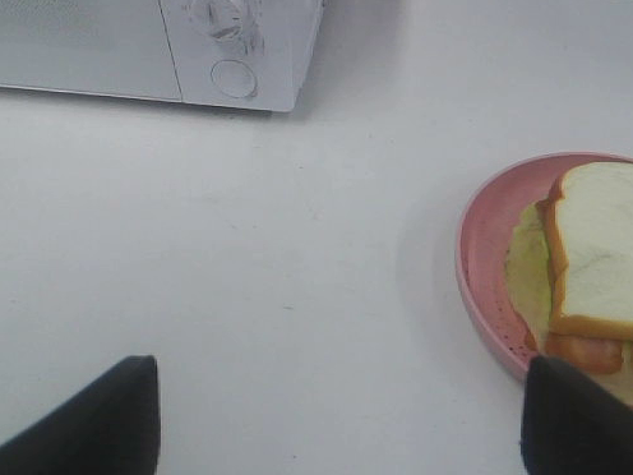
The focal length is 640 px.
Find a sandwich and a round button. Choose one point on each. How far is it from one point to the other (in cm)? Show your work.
Sandwich: at (620, 280), depth ≈ 37.7 cm
Round button: at (232, 75), depth ≈ 50.0 cm
Difference across the image ≈ 29.2 cm
Depth difference = 50.0 - 37.7 = 12.3 cm
Distance = √(difference across the image² + depth difference²) = √(29.2² + 12.3²) = 31.7 cm
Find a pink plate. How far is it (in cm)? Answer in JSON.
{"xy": [493, 210], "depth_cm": 45.4}
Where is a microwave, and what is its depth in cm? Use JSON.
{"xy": [198, 30], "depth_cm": 47.1}
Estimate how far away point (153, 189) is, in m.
0.49
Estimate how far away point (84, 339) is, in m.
0.41
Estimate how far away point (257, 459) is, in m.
0.36
